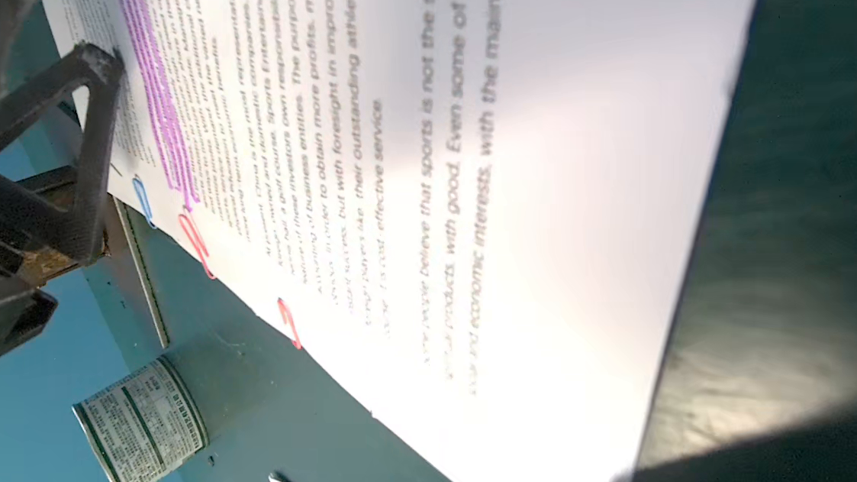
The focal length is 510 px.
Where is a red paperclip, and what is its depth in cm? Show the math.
Location: (188, 228)
Endpoints: (181, 214), (215, 277)
Span in the image = √((215 - 181)² + (277 - 214)²) = 72 px
True span ≈ 2.8 cm
Depth = focal length · true span / span in the image = 510 · 2.8 / 72 = 19.8 cm
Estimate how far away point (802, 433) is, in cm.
6.3
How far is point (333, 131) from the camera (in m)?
0.111
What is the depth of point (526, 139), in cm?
7.6
